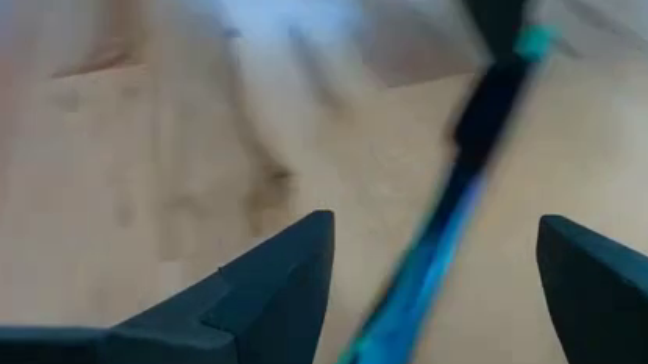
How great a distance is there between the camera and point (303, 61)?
9.46 inches

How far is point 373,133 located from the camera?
196 millimetres

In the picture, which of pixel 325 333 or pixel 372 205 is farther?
pixel 372 205

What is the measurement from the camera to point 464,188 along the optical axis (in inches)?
6.69

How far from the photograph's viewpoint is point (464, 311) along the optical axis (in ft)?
0.445

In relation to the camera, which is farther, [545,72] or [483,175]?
[545,72]

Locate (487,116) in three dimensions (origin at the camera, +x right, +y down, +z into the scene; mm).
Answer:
(67, -27, 198)

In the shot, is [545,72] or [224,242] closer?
[224,242]

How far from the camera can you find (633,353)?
2.73 inches

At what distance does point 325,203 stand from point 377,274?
3.3 centimetres

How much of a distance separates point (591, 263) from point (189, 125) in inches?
6.44

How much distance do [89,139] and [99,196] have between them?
35 mm

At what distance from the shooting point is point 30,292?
15.3cm

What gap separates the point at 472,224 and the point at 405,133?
0.168 ft

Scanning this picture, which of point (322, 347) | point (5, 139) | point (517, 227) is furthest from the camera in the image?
point (5, 139)

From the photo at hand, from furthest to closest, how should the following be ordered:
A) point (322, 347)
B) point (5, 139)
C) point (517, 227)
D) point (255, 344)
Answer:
point (5, 139), point (517, 227), point (322, 347), point (255, 344)

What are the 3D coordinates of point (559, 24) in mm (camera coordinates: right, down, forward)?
(128, -85, 255)

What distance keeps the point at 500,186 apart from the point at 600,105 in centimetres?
7.3

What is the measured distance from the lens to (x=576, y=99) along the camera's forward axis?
20.4cm

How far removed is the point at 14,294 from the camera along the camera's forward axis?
0.153 m

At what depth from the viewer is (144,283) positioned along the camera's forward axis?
5.99 inches

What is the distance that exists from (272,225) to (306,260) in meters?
0.080

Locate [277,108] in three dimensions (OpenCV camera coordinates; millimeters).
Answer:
(-19, -31, 212)
